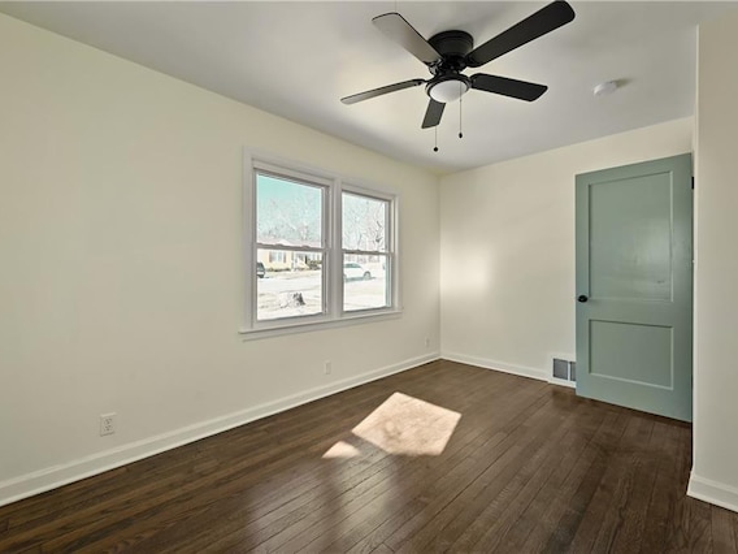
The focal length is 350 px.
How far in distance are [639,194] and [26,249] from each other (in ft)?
15.1

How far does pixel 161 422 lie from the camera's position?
2.45m

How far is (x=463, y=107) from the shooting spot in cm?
294

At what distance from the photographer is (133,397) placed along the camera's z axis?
233 cm

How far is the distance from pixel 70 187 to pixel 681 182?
453 centimetres

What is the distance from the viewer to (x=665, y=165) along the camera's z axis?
10.1 ft

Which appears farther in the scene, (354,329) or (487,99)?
(354,329)

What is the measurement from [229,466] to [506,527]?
1.65m

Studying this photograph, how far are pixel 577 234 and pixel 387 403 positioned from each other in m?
2.53

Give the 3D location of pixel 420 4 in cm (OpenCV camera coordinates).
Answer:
(26, -140, 183)

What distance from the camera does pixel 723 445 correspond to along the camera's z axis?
1.94 meters

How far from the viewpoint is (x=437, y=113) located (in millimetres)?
2406

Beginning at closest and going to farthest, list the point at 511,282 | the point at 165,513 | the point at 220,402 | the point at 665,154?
the point at 165,513 → the point at 220,402 → the point at 665,154 → the point at 511,282

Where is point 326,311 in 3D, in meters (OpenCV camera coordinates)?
(-0.43, 0.35, 3.60)

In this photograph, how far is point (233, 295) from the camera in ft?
9.33

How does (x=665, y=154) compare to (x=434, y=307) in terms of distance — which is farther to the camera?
(x=434, y=307)

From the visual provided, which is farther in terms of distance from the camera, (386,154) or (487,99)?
(386,154)

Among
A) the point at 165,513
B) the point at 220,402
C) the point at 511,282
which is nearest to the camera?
the point at 165,513

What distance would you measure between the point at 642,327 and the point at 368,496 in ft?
9.42

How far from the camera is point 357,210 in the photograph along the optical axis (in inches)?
157

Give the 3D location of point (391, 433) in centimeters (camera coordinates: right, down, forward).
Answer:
(17, 120, 272)

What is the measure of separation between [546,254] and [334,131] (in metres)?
2.68

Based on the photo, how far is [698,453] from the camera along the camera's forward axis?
201cm
